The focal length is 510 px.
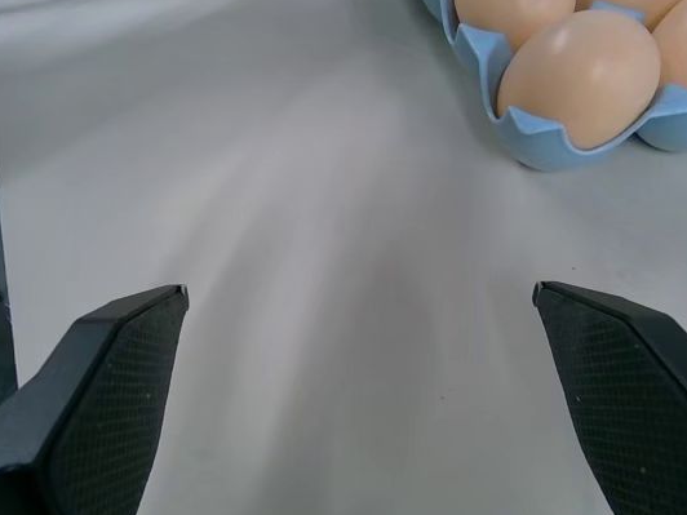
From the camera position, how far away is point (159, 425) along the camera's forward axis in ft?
0.288

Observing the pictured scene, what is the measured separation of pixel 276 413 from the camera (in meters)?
0.124

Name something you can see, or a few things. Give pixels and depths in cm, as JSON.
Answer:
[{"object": "carton", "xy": [518, 145], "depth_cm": 16.4}]

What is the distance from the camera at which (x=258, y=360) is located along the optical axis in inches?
5.30

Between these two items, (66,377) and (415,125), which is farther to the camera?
(415,125)

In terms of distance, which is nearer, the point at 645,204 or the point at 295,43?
the point at 645,204

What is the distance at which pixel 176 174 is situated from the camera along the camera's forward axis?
191 millimetres

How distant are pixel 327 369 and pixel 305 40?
177 mm

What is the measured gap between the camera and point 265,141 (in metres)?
0.198

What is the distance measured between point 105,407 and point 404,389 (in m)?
0.077

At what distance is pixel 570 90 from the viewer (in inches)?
5.89

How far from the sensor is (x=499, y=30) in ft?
0.586

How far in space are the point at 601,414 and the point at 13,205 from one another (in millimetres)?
199

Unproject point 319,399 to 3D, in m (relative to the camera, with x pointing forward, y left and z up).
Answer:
(0.126, 0.006, -0.035)

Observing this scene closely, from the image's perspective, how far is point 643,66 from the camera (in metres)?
0.146

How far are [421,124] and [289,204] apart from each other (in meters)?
0.062

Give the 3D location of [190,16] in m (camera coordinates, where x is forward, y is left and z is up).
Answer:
(0.269, 0.081, 0.128)

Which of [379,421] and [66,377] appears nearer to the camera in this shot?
[66,377]
